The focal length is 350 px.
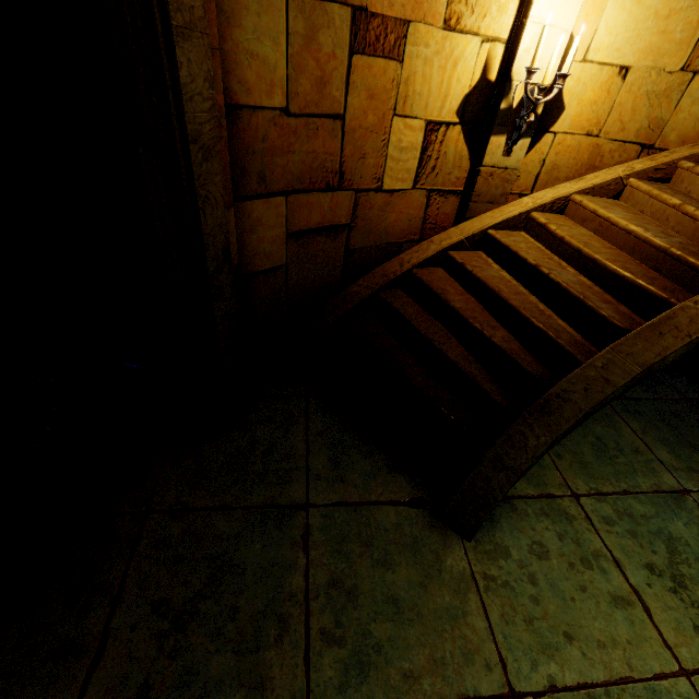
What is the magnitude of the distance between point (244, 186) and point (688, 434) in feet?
16.4

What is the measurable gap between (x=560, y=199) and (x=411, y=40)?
2.21 metres

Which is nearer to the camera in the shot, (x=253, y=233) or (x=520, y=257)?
(x=253, y=233)

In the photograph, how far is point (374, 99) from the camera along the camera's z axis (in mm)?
3045

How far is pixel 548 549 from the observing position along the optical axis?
8.44 ft

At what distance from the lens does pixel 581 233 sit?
11.2 feet

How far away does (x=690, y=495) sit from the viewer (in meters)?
3.09

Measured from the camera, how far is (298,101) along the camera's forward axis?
2678 millimetres

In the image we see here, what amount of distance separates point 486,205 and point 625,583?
366 cm

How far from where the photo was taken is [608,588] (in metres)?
2.42

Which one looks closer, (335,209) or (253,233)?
(253,233)

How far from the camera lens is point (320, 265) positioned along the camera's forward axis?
374 cm

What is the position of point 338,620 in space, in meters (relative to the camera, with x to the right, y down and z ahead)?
(-0.07, 1.63, 2.10)

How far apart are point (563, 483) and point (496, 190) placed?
308 centimetres

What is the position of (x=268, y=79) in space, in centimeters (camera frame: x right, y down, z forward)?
(-57, -189, 244)

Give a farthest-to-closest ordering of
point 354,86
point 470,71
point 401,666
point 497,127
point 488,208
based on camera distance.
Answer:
point 488,208
point 497,127
point 470,71
point 354,86
point 401,666

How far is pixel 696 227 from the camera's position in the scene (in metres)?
2.79

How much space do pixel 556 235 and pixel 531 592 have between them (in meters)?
3.10

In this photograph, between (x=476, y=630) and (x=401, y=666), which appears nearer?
(x=401, y=666)

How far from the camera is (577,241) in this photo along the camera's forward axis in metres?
3.25

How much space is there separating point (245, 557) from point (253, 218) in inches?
100

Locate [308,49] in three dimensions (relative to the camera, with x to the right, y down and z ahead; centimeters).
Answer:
(-30, -217, 253)

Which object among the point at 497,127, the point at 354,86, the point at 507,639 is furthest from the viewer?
the point at 497,127
